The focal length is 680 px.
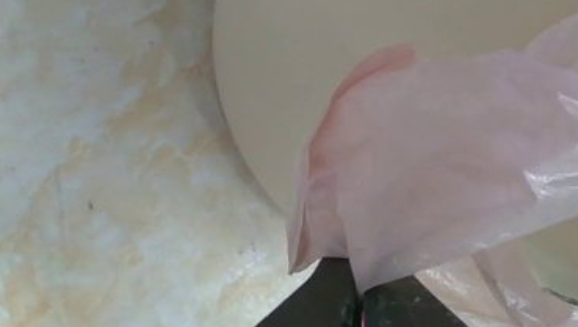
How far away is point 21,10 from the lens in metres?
0.27

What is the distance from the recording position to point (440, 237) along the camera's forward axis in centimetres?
12.0

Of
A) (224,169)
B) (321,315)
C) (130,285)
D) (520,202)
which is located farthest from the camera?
(224,169)

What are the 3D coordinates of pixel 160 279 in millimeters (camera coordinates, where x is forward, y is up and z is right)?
(299, -50, -54)

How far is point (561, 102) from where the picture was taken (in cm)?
11.8

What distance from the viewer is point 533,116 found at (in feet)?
0.39

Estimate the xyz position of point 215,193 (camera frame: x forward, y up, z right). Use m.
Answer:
(0.313, -0.013, -0.032)

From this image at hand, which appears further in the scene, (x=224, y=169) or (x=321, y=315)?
(x=224, y=169)

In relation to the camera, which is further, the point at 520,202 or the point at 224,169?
the point at 224,169

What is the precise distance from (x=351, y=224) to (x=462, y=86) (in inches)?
1.33

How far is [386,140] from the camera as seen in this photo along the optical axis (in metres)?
0.13

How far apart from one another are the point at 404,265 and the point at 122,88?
204 millimetres

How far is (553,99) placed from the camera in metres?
0.12

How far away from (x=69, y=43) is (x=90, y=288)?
9.9 centimetres

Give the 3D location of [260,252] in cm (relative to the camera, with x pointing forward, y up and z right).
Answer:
(32.4, -4.2, -1.2)

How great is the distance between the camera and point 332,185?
13.4 cm

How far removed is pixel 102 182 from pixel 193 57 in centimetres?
6.8

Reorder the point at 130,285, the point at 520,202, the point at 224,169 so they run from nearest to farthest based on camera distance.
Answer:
the point at 520,202, the point at 130,285, the point at 224,169

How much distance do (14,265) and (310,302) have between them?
0.663 ft

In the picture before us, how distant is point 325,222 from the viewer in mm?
131

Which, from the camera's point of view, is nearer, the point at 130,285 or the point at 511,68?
the point at 511,68

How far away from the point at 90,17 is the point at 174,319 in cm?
13.2

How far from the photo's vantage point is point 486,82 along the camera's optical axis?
0.12m
